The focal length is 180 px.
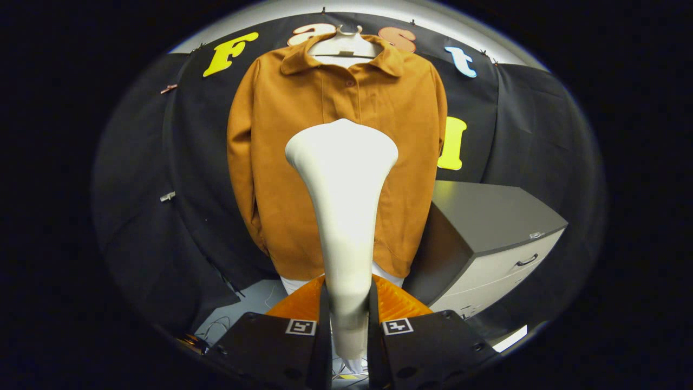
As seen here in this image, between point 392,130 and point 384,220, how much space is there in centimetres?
19.4

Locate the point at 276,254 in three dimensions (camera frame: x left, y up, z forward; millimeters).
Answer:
(166, -134, 355)

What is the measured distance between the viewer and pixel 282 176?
0.949ft

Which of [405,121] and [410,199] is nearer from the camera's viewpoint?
[405,121]

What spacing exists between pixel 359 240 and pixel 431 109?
0.301m

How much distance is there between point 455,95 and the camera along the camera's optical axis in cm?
56.9

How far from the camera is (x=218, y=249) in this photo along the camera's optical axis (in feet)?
2.646

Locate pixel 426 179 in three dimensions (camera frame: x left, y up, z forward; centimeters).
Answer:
(-14.1, 4.8, 30.7)

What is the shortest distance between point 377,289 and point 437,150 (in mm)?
291

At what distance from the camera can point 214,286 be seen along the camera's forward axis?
819mm

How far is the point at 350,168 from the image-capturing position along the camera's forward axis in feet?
0.357

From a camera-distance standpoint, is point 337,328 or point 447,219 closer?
point 337,328

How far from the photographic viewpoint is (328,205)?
0.108 metres

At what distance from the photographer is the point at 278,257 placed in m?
0.357

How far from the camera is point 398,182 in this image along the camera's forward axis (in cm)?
31.5

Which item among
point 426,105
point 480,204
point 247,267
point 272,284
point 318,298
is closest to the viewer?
point 318,298

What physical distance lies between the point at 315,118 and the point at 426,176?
229 mm

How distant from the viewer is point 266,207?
302 mm

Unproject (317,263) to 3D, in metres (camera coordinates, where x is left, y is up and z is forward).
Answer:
(0.075, -0.156, 0.369)

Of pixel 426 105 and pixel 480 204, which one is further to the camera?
pixel 480 204

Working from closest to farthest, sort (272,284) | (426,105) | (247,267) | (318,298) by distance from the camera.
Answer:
(318,298), (426,105), (247,267), (272,284)

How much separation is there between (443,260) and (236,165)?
427 mm

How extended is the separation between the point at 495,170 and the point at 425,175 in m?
0.823
